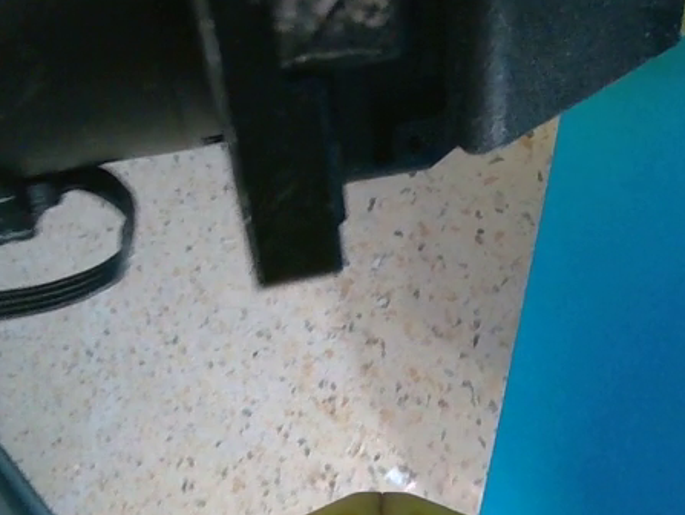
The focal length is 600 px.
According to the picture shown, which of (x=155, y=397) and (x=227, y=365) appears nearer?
(x=227, y=365)

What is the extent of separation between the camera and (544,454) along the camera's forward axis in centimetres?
12.6

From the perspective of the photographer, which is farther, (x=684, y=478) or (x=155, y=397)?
(x=155, y=397)

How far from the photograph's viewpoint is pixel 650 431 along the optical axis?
0.111 meters

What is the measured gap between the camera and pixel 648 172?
11.4 cm

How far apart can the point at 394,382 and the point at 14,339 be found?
0.261 m

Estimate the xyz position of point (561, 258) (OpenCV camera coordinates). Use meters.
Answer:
(0.047, 0.000, 0.126)

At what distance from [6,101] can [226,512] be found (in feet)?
0.548

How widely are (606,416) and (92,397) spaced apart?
22.8 cm

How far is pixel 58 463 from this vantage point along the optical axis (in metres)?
0.290

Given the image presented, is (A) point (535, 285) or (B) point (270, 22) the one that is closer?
(B) point (270, 22)

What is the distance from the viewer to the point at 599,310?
0.390 ft

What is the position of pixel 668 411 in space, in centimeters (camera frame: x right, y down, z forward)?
(6.3, 2.9, 10.9)

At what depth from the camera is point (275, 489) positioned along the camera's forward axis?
187mm

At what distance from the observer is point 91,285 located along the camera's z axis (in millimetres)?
125

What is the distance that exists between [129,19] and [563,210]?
9.1 cm

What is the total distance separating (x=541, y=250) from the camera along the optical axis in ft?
0.425
